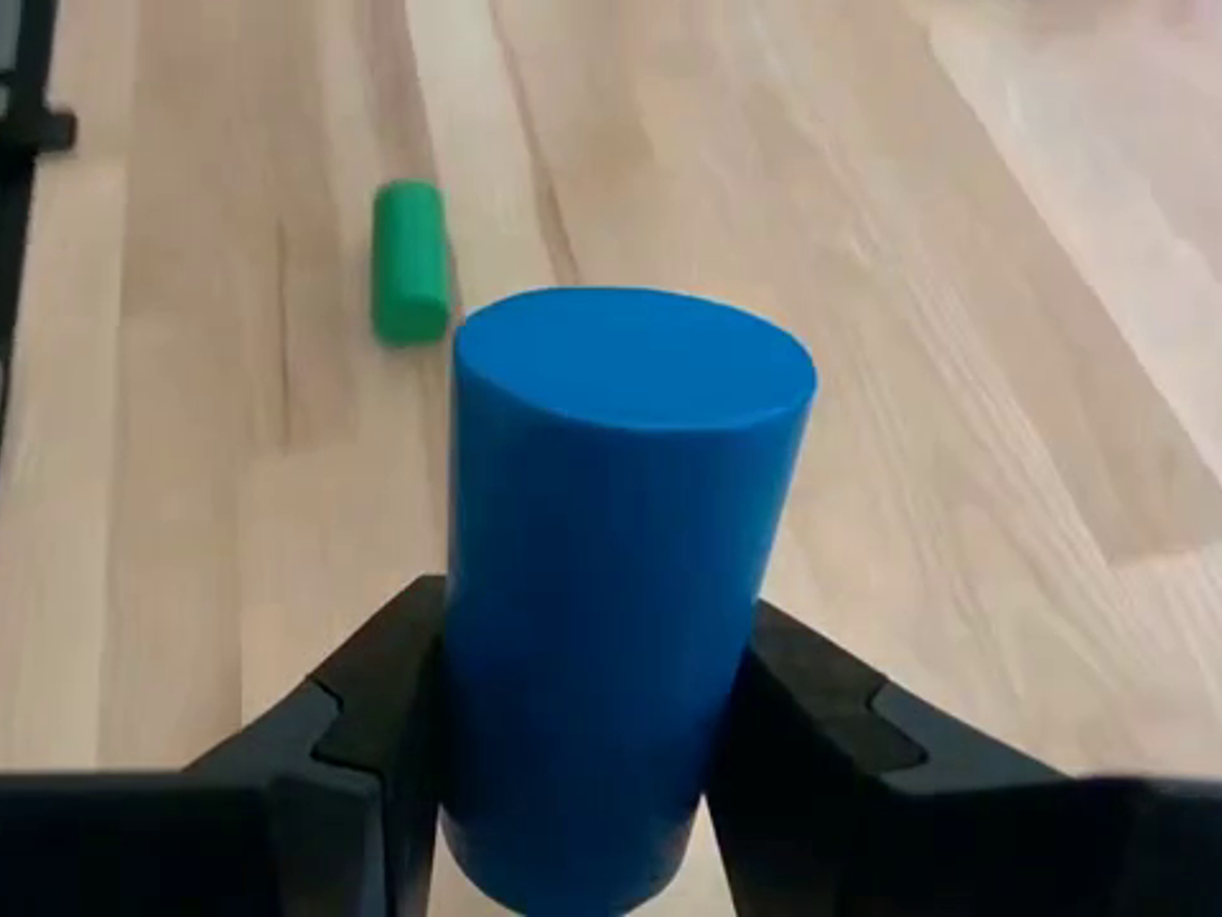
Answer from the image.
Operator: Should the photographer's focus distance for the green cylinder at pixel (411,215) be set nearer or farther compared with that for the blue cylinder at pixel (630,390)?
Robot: Farther.
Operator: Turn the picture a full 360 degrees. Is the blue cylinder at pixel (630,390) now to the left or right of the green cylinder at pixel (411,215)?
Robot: Right.
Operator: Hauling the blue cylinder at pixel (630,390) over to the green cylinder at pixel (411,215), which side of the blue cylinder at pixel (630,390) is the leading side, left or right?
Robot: Left.
